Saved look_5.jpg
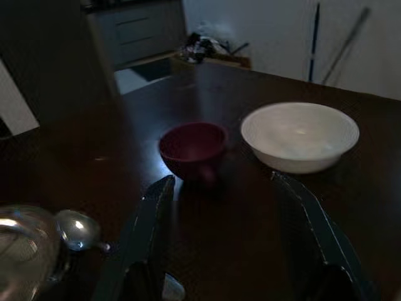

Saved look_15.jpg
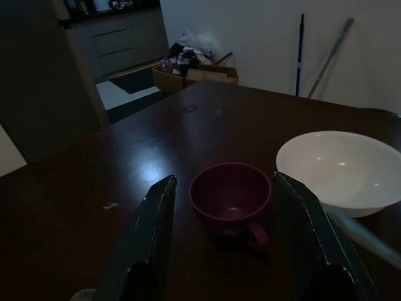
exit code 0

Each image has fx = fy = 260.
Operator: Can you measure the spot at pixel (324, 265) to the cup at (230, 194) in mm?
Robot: 272 millimeters
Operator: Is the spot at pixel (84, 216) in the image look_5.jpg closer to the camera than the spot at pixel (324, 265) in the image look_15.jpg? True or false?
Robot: False
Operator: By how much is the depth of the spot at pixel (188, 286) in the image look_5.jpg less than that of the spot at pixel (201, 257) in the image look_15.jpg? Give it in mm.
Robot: 54 millimeters
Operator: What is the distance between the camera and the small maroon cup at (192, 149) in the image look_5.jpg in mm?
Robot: 383 millimeters
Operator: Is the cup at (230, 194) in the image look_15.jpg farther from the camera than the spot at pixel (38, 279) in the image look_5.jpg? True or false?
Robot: True
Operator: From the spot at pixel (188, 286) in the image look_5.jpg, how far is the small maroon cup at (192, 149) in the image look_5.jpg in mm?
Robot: 192 millimeters
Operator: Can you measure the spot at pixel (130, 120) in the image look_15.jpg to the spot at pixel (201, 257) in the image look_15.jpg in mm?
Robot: 449 millimeters
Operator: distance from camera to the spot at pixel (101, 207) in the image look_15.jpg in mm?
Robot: 389 millimeters
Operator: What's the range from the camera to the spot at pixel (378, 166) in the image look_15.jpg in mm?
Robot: 340 millimeters
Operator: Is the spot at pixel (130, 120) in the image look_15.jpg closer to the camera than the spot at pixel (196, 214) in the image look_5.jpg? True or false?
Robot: False
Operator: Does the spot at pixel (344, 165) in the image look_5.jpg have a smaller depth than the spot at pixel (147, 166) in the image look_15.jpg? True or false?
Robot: True
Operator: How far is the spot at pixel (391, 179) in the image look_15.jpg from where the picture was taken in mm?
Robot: 317 millimeters
